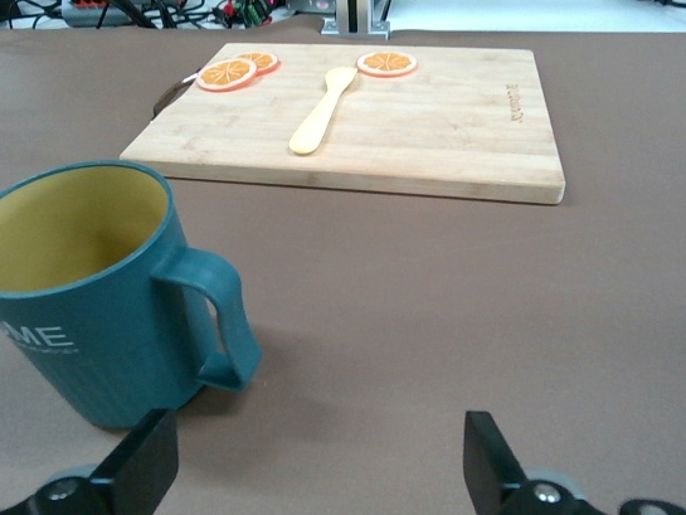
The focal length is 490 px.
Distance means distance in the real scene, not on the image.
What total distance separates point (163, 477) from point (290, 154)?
26.5cm

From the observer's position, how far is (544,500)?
0.331 ft

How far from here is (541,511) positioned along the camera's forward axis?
3.84 inches

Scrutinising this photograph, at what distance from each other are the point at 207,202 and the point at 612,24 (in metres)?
0.550

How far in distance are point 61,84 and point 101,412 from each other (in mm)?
443

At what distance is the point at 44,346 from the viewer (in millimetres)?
183

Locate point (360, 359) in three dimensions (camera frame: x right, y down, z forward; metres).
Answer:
(0.009, 0.052, 0.249)

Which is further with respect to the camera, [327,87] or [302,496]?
[327,87]

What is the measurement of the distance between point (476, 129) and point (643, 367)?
216 mm

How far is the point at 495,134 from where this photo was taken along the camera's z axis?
1.223ft

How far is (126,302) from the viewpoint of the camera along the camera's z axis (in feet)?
0.591

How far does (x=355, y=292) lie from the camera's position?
0.929 ft

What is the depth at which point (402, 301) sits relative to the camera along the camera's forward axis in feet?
0.907

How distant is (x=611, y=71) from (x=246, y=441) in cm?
49.0

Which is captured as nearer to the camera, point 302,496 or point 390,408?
point 302,496

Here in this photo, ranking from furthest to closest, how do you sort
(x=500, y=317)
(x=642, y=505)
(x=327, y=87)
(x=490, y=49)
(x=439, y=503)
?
(x=490, y=49) > (x=327, y=87) > (x=500, y=317) > (x=439, y=503) > (x=642, y=505)

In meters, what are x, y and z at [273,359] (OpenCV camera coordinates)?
(-0.036, 0.052, 0.252)

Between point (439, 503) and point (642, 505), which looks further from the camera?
point (439, 503)

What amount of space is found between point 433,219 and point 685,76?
0.343 metres

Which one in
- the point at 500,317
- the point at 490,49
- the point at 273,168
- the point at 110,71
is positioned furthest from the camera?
the point at 110,71

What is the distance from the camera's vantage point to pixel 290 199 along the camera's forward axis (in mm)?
351

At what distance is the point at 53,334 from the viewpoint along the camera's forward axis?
177 mm

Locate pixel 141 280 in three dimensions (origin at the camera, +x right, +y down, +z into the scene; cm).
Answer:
(-7.4, 0.8, 18.0)
